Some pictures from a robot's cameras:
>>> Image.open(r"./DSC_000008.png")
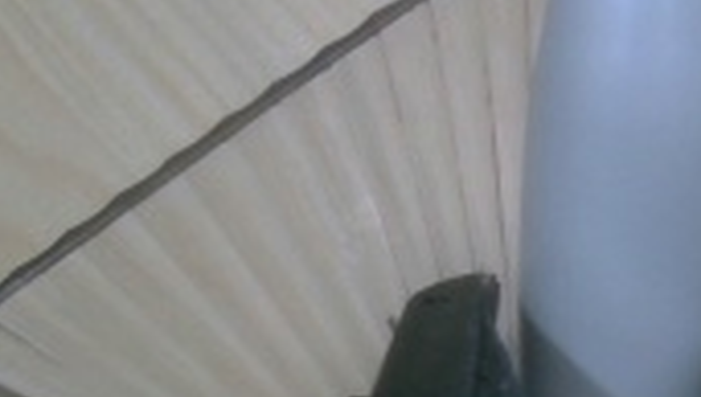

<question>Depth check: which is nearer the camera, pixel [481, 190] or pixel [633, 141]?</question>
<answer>pixel [633, 141]</answer>
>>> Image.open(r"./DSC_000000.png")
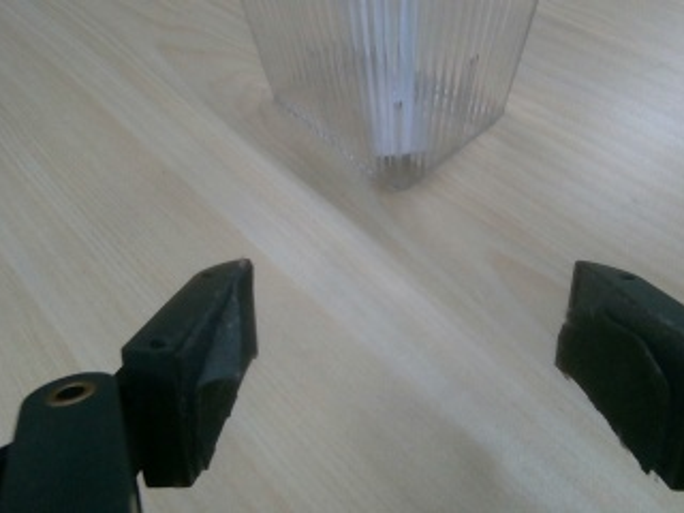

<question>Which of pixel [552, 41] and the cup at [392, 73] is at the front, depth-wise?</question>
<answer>the cup at [392, 73]</answer>
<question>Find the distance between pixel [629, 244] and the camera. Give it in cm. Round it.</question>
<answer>19 cm</answer>
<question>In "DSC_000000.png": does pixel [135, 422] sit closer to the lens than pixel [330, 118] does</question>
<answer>yes</answer>
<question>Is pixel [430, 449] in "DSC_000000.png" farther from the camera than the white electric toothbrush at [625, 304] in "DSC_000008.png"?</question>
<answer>yes</answer>
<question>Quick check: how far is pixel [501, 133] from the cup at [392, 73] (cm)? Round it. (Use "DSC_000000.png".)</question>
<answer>9 cm</answer>
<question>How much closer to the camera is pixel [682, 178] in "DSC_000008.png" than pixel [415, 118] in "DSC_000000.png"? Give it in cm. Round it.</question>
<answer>10 cm</answer>
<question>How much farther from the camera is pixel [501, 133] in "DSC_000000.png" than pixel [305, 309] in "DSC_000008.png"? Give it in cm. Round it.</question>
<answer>3 cm</answer>
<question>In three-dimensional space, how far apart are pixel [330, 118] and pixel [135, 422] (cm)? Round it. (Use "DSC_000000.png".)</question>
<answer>17 cm</answer>
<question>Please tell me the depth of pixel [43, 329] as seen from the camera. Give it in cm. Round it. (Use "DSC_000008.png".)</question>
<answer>21 cm</answer>
